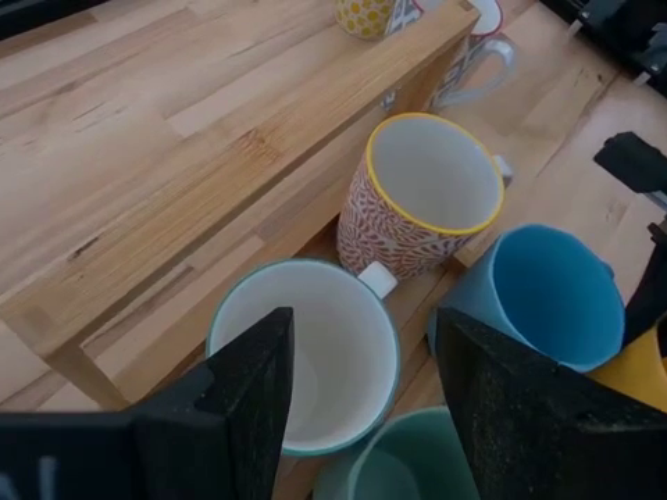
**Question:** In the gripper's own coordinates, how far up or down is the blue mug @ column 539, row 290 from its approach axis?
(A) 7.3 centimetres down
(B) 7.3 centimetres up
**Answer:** (A) 7.3 centimetres down

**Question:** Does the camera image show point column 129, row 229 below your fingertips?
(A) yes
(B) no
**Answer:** (B) no

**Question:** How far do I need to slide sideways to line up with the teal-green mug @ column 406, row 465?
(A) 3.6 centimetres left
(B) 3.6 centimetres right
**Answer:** (B) 3.6 centimetres right

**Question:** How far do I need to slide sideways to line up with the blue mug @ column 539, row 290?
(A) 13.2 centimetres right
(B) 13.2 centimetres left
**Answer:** (A) 13.2 centimetres right

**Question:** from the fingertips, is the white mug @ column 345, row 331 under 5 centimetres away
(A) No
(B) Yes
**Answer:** (A) No

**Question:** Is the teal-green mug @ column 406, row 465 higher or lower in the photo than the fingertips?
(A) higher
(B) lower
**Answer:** (B) lower

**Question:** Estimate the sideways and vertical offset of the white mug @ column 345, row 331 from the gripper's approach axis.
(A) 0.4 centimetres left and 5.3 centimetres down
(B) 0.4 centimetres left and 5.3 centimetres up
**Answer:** (A) 0.4 centimetres left and 5.3 centimetres down

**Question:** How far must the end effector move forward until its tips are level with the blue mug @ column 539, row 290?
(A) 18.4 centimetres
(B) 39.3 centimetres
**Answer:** (A) 18.4 centimetres

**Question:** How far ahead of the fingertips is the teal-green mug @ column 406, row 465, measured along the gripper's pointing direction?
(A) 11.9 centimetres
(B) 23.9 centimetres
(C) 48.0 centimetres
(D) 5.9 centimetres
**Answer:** (A) 11.9 centimetres

